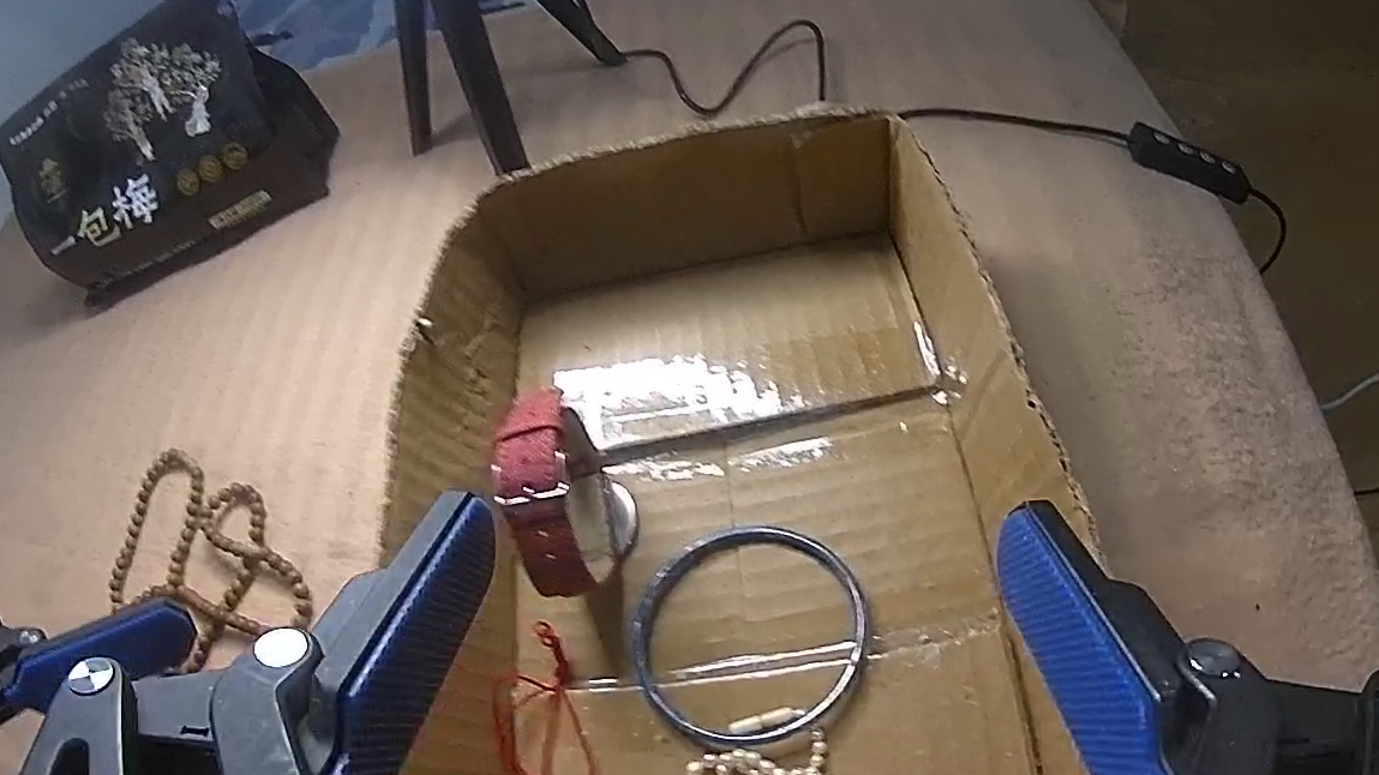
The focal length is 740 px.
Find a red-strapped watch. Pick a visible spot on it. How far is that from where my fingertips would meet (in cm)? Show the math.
Where the fingertips would meet: pixel (745, 500), depth ≈ 12.9 cm
Red-strapped watch: pixel (569, 522), depth ≈ 19.0 cm
Forward = object depth - fingertip depth = 19.0 - 12.9 = 6.1 cm
Right of the fingertips ≈ -4.7 cm
Down from the fingertips ≈ 2.4 cm
Distance = √(forward² + right² + down²) = √(6.1² + (-4.7)² + 2.4²) = 8.1 cm
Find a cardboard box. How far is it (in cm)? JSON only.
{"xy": [763, 311], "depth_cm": 28.0}
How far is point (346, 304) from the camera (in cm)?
33.2
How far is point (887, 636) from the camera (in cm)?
20.0
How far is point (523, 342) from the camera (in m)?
0.288
